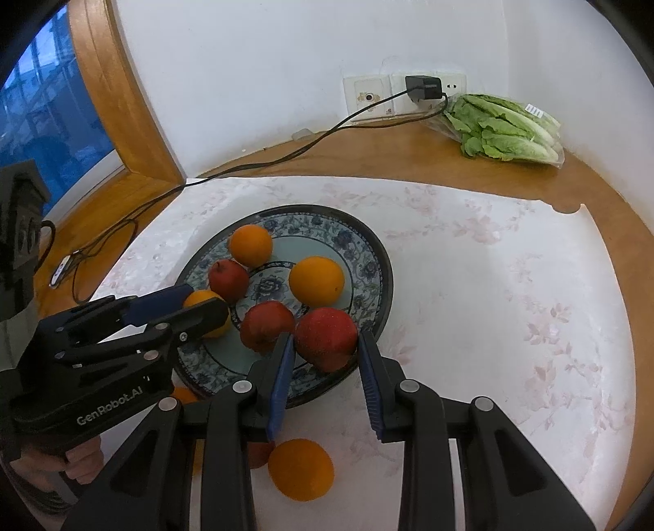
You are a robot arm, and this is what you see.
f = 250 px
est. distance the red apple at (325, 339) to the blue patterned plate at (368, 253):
0.089 m
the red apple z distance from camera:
0.107 m
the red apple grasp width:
0.030 m
